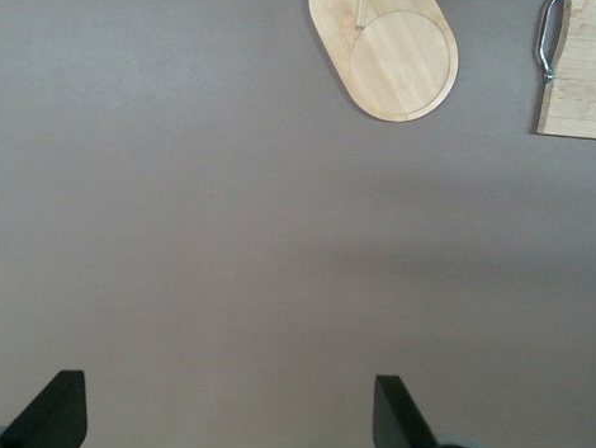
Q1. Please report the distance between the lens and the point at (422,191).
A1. 635 millimeters.

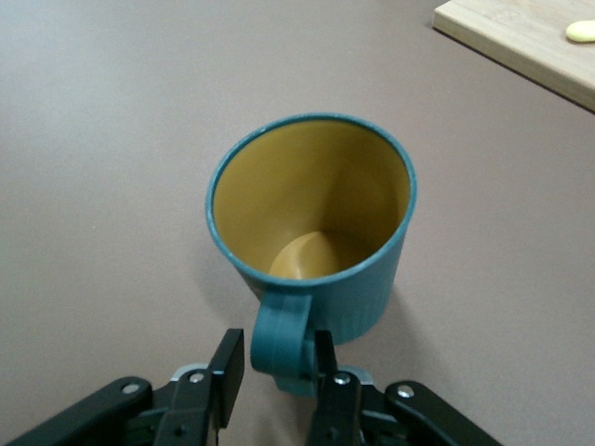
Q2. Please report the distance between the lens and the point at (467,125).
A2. 273 millimeters.

